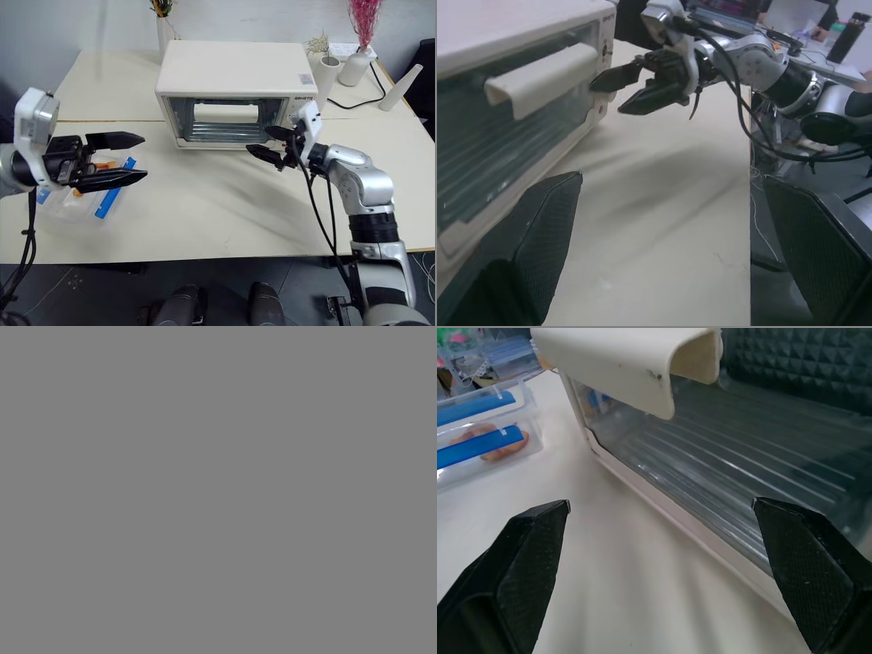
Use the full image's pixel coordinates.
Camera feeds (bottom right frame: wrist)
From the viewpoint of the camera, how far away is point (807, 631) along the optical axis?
0.222 ft

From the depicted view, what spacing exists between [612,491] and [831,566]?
243mm

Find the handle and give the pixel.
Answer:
(623, 363)

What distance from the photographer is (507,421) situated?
0.338 m

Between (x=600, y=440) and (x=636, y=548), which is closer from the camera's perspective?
(x=636, y=548)

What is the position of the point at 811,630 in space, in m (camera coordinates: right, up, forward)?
(0.041, -0.035, 0.066)

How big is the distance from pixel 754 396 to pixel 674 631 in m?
0.269

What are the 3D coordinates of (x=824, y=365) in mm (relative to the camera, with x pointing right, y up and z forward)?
(170, 120, 257)

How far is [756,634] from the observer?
0.536 feet

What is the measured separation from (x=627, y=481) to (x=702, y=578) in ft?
0.351

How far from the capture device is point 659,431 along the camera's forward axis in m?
0.304

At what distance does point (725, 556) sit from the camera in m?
0.181

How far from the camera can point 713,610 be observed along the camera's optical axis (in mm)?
179

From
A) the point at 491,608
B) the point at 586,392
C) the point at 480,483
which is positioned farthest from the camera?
the point at 480,483

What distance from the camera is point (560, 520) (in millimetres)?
94

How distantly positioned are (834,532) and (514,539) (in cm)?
8.2

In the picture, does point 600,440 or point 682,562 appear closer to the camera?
point 682,562

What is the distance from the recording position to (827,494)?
0.688 feet
